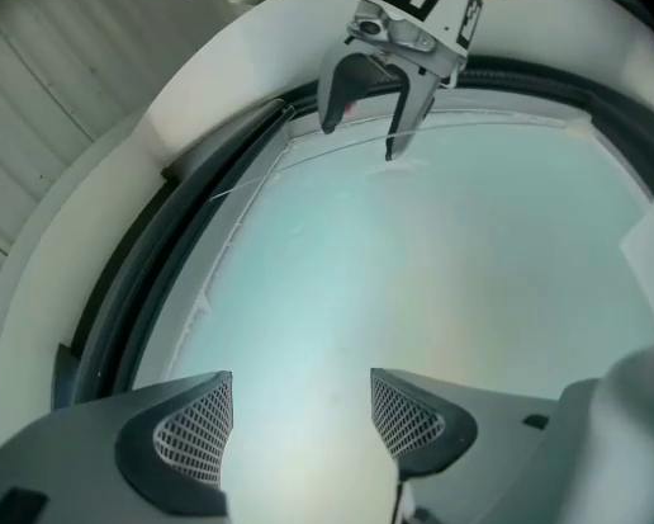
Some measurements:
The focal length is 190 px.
Question: How far back from point 445,324 is point 397,126 along the optical axis? A rough figure will do.
Answer: 3 centimetres

Question: Tell me how far into the scene point 404,376 sits, measured from the camera. A rough figure will do.
Answer: 8 centimetres

Question: depth of point 307,363
A rough figure will do.
Answer: 14 centimetres

Question: point 183,170 vs point 472,339, which is further away
Answer: Point 183,170

Question: How distant is point 307,363 from point 183,170? A rough figure will do.
Answer: 96 centimetres

